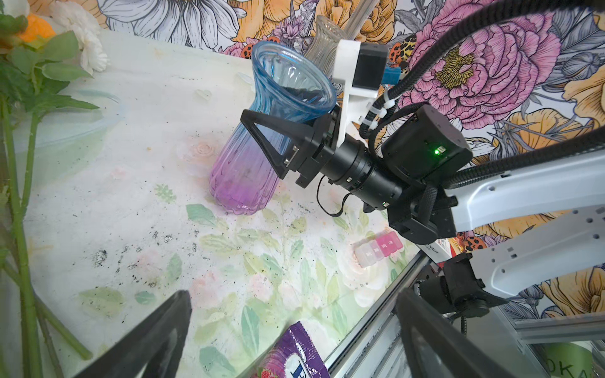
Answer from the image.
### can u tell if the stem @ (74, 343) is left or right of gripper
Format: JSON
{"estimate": "left"}

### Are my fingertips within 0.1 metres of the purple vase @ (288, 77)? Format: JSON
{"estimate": false}

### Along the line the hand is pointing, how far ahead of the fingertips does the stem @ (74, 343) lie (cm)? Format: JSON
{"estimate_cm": 6.0}

